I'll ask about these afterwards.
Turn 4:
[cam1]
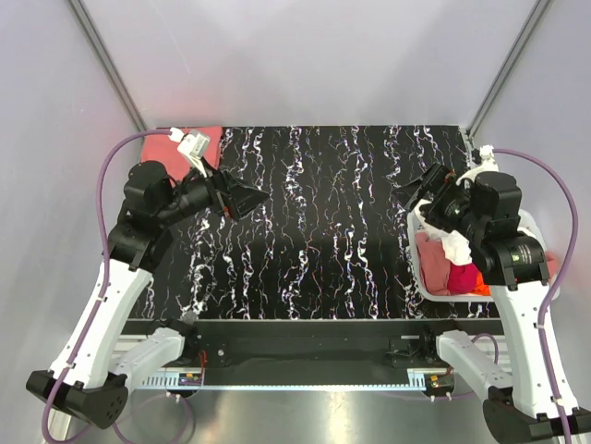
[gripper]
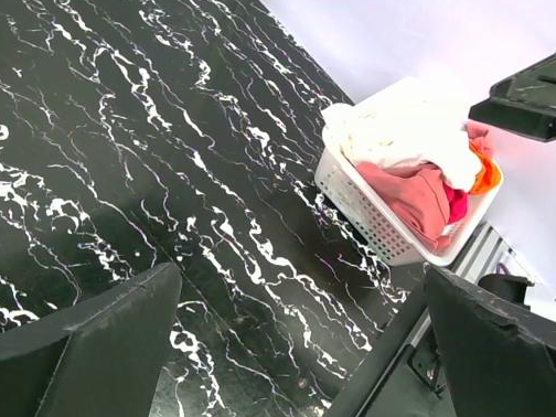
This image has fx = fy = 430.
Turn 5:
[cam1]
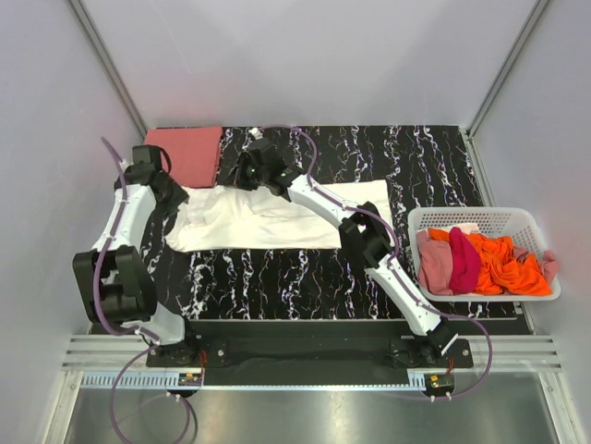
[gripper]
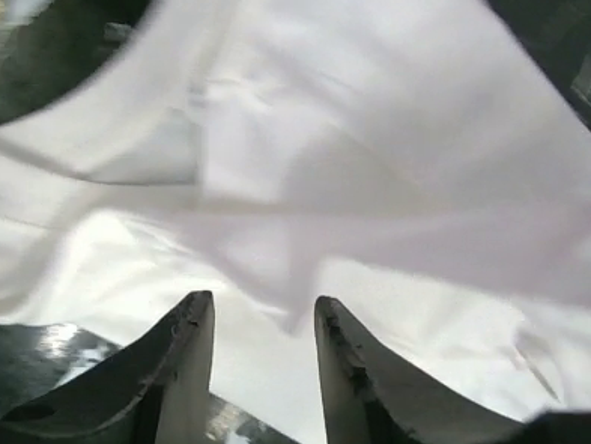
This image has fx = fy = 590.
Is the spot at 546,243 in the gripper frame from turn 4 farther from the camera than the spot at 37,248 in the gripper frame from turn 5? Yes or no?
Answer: yes
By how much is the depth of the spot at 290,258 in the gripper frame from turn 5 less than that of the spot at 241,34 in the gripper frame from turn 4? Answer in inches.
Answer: 20.9 inches
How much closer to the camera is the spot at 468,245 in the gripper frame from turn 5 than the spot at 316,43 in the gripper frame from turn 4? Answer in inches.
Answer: 23.5 inches
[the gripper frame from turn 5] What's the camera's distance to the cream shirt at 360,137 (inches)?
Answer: 10.5 inches
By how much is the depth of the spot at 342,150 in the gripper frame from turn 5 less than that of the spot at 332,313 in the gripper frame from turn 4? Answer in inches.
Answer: 12.5 inches
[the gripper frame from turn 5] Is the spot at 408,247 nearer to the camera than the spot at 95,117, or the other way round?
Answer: the spot at 95,117
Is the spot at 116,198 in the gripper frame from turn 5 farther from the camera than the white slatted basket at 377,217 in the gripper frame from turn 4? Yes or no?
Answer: no
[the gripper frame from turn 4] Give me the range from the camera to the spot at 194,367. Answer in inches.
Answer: 18.6 inches
